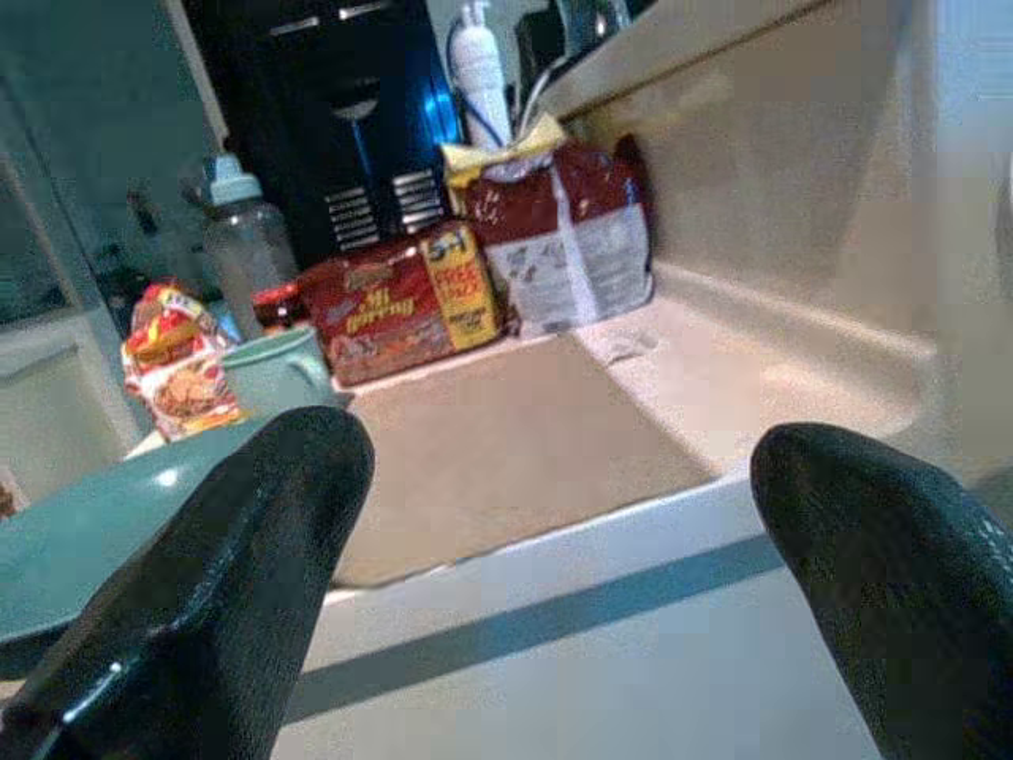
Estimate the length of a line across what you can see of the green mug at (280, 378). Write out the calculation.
True size ≈ 7.5 cm
Edges: (233, 391), (325, 366)
Size in the image = √((325 − 233)² + (391 − 366)²) = 95 px
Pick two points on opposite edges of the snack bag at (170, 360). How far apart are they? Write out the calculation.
True size ≈ 8.8 cm
Edges: (124, 367), (221, 354)
Size in the image = √((221 − 124)² + (367 − 354)²) = 98 px
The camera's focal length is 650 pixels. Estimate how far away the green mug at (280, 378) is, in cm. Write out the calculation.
Distance = focal length × true size / size in the image = 650 × 7.5 / 95 = 51.3 cm
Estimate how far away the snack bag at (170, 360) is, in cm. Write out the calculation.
Distance = focal length × true size / size in the image = 650 × 8.8 / 98 = 58.4 cm
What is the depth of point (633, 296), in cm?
63.0
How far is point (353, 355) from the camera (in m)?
0.636
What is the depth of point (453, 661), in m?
0.334
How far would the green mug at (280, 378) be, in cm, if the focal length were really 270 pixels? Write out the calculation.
Distance = focal length × true size / size in the image = 270 × 7.5 / 95 = 21.3 cm
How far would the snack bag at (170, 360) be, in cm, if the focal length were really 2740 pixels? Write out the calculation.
Distance = focal length × true size / size in the image = 2740 × 8.8 / 98 = 246.0 cm
